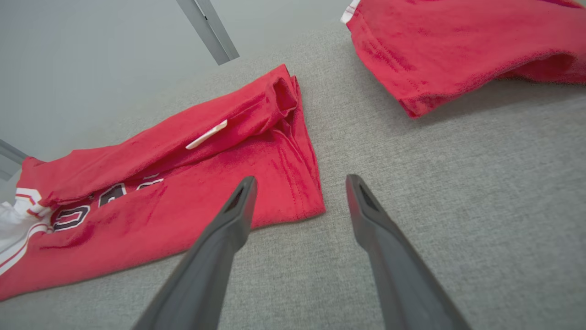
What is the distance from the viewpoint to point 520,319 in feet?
0.288

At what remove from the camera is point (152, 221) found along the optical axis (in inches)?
7.01

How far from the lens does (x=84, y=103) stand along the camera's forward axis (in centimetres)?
75.3

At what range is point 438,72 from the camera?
0.135 meters

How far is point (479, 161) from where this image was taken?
126mm

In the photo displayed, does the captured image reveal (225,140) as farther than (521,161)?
Yes

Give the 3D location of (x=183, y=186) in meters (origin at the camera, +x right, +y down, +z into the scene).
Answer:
(-0.090, 0.019, 0.185)

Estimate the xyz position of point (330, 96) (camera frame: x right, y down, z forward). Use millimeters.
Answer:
(33, -60, 200)

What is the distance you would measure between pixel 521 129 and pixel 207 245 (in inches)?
7.02

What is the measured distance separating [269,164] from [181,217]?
7.9 centimetres

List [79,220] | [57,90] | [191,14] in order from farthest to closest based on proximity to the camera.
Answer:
1. [57,90]
2. [191,14]
3. [79,220]

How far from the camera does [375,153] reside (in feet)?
0.495

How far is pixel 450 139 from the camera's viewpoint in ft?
0.458

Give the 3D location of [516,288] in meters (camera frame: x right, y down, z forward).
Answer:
(0.098, 0.055, 0.093)

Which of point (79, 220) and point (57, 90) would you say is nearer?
point (79, 220)

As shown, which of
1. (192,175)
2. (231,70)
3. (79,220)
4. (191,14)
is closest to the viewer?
(192,175)

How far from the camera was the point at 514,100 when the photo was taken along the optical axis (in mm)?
139

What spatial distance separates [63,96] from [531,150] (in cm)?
111.5

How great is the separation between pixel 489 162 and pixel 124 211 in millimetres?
263

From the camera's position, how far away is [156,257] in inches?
6.34

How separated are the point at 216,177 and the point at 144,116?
0.231 meters

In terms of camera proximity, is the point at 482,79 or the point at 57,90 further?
the point at 57,90
